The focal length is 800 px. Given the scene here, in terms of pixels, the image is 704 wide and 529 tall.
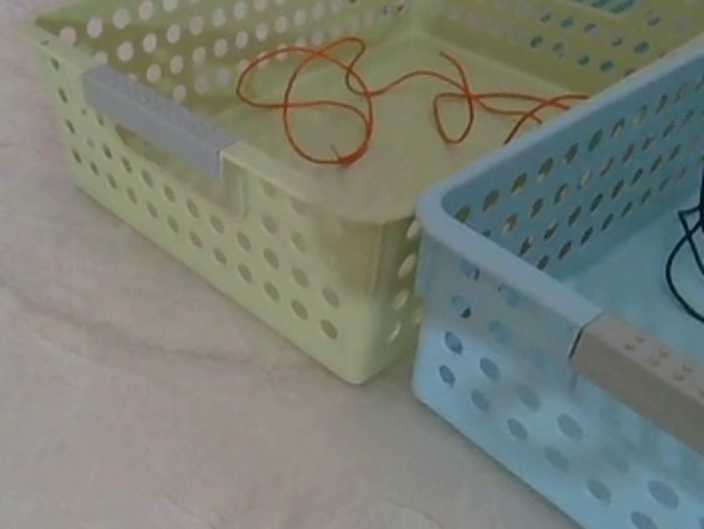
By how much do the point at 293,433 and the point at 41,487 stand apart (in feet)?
0.285

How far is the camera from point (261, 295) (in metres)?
0.302

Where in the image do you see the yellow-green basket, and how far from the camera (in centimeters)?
[214, 180], 27.4 centimeters

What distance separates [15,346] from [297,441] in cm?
11.8

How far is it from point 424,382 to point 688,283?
14.0cm

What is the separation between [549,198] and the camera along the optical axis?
0.973 ft

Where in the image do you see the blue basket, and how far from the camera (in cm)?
(555, 362), 22.2 cm

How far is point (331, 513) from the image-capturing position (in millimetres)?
248

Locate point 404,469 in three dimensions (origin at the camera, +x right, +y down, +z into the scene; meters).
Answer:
(0.017, 0.069, 0.265)

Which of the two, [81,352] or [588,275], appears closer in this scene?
[81,352]

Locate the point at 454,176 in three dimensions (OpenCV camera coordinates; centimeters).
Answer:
(3.0, -2.6, 24.9)

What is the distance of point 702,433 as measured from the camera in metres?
0.186

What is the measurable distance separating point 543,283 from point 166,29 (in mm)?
258

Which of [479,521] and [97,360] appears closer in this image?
[479,521]

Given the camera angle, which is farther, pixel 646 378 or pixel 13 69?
pixel 13 69

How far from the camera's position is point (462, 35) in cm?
52.2

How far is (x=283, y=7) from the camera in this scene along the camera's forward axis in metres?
0.448

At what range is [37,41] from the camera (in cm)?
31.5

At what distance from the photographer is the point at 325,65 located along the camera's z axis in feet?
1.615
